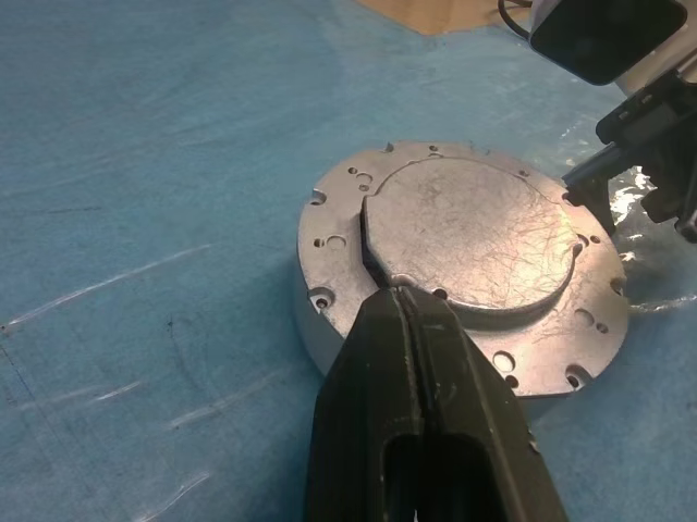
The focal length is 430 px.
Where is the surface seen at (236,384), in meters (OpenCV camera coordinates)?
(-0.033, 0.035, 0.126)

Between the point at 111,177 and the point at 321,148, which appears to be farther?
the point at 321,148

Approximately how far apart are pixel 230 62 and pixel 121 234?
164mm

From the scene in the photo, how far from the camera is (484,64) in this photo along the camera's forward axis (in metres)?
0.348

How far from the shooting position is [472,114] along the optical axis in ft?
0.913

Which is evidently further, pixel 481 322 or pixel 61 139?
pixel 61 139

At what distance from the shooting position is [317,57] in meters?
0.299

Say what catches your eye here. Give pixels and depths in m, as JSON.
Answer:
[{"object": "lid", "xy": [469, 234], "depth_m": 0.126}]

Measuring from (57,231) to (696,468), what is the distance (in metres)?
0.228

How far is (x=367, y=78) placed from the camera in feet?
0.936

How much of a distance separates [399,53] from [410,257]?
10.44 inches

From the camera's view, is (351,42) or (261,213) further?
(351,42)

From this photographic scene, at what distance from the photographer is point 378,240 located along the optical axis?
12.0 cm

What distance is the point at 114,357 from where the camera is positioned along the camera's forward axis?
0.124 meters

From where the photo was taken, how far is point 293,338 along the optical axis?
14.0cm

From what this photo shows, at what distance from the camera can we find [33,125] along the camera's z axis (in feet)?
0.622

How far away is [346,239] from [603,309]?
0.078m

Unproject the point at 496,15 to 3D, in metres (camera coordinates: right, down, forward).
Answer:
(0.159, -0.270, 0.454)
